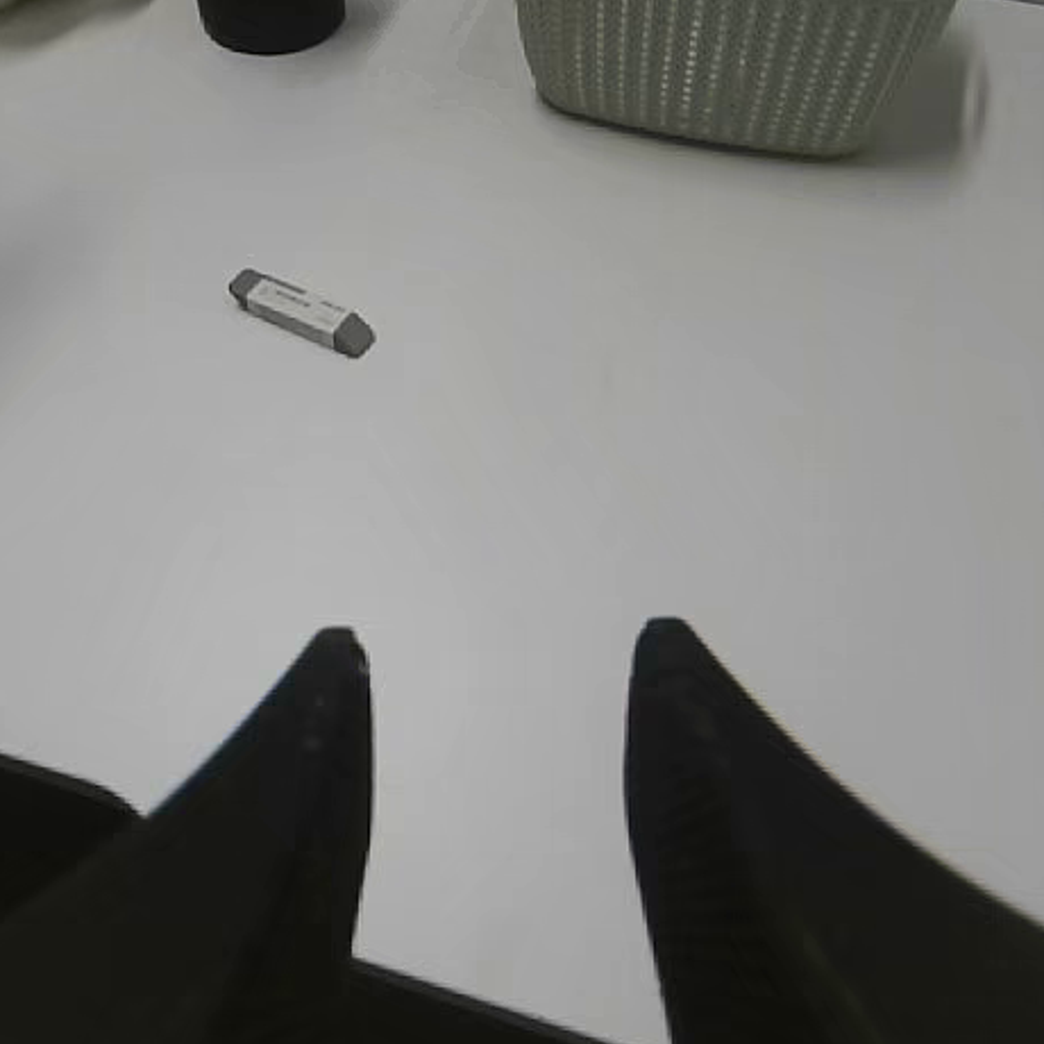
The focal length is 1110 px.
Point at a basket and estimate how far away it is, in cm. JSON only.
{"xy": [756, 64], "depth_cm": 48.6}
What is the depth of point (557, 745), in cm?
35.6
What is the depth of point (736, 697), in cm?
10.1
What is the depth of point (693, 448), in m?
0.427
